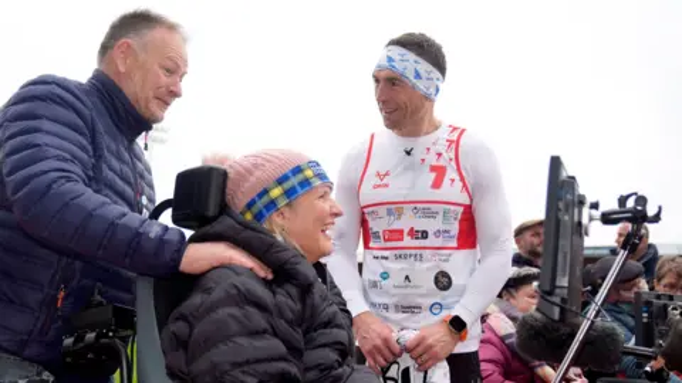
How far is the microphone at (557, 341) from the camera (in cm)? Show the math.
Edges: (516, 333), (622, 347)
Actual size parallel to the image plane ≈ 33.2 cm
Size in the image = √((622 − 516)² + (347 − 333)²) = 107 px
Focal length ≈ 730 px
Distance = focal length × actual size ÷ size in the image = 730 × 33.2 ÷ 107 = 226.5 cm
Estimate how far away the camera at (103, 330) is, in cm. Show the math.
Edges: (97, 289), (97, 374)
Actual size parallel to the image plane ≈ 20.7 cm
Size in the image = 374 − 289 = 85 px
Distance = focal length × actual size ÷ size in the image = 730 × 20.7 ÷ 85 = 177.8 cm
